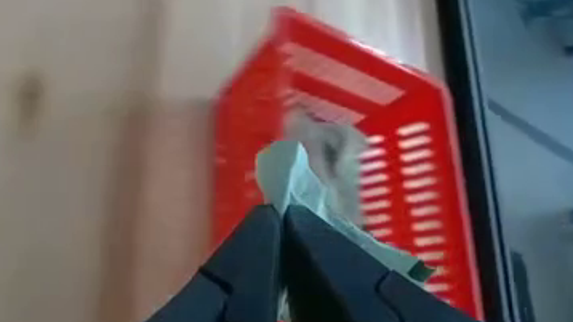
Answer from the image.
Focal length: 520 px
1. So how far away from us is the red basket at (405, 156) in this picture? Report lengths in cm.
26.7cm
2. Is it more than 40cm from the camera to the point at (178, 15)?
no
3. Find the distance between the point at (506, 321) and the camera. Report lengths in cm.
32.1cm
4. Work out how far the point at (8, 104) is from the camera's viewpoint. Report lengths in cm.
17.0cm
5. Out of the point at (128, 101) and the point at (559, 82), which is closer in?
the point at (128, 101)
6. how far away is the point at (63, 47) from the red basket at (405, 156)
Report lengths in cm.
16.8cm
